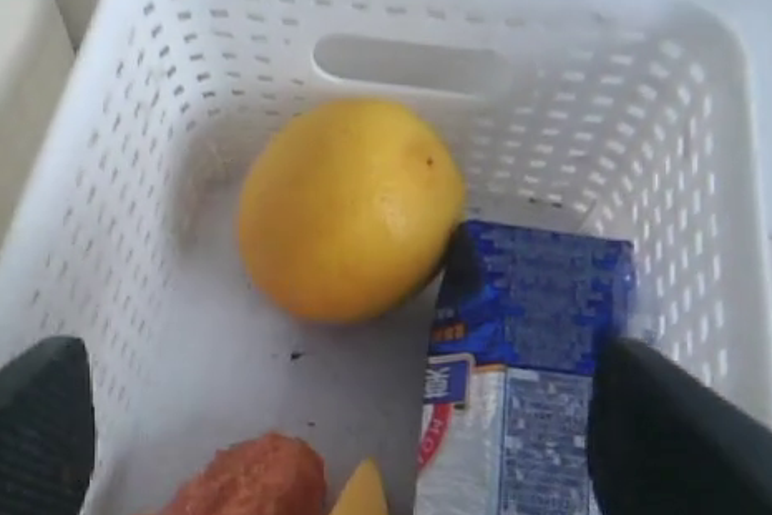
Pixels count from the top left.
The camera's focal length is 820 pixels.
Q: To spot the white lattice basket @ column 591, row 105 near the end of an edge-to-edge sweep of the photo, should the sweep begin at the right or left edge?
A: Left
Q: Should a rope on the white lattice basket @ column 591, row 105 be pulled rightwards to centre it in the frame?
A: No
